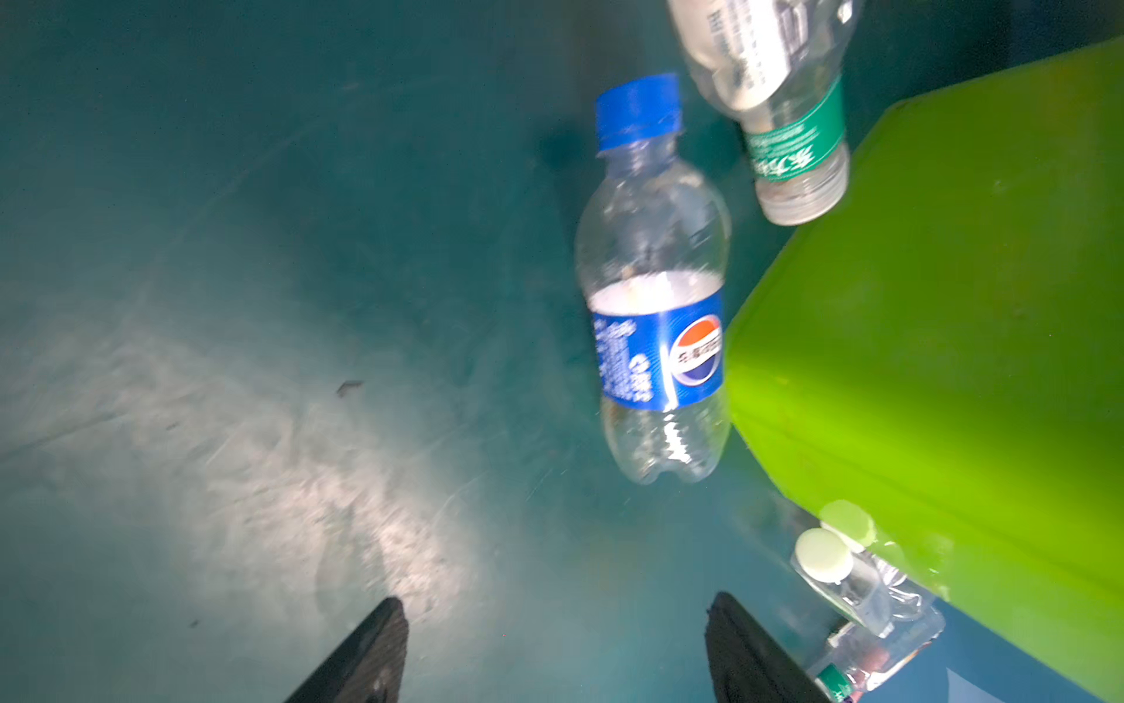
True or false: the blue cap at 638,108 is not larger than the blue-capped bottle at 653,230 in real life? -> true
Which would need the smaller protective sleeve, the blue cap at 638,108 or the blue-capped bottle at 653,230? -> the blue cap
